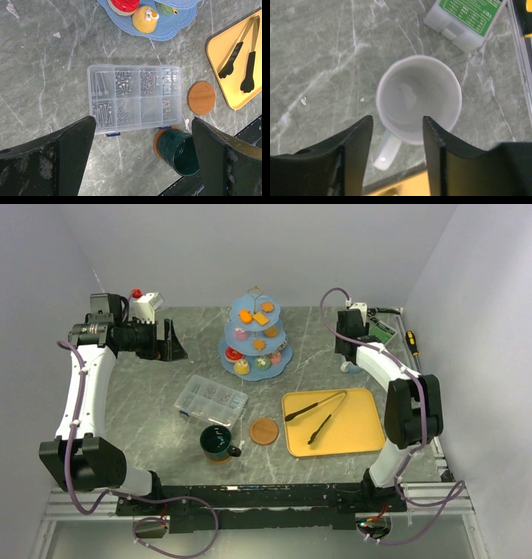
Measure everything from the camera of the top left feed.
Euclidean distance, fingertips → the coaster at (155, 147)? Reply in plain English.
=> The straight-line distance between the gripper tips and the coaster at (155, 147) is 29.9cm.
